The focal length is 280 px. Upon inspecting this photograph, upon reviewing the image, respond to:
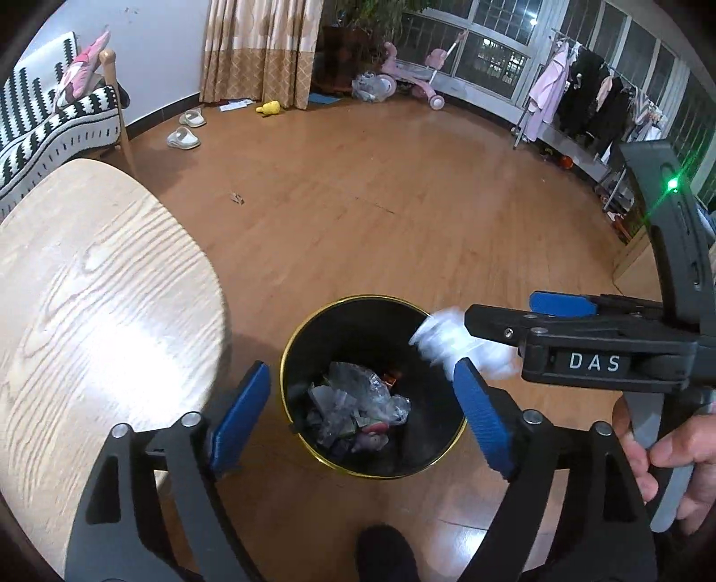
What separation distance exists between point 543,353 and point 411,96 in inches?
111.40

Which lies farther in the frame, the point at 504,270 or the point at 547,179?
the point at 547,179

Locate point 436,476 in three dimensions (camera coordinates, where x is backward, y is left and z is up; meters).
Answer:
(-0.466, -0.164, -0.393)

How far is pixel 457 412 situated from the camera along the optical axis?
1.088ft

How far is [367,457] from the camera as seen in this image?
1.488ft

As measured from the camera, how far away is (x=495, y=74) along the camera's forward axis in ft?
6.435

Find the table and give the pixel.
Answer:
(90, 287)

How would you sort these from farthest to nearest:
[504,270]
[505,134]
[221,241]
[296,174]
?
[505,134] → [296,174] → [504,270] → [221,241]

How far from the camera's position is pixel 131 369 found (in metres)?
0.102

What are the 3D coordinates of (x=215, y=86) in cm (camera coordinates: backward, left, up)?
(-132.4, 99.1, 141.5)

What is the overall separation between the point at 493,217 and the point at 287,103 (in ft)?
4.570

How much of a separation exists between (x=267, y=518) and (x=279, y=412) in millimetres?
230

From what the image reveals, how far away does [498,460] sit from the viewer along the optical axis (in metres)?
0.061

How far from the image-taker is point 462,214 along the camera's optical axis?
102.2 cm

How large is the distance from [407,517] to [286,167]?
119.0cm

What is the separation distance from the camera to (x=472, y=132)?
1814 millimetres

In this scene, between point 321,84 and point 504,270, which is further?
point 321,84

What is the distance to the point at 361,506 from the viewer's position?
413 mm
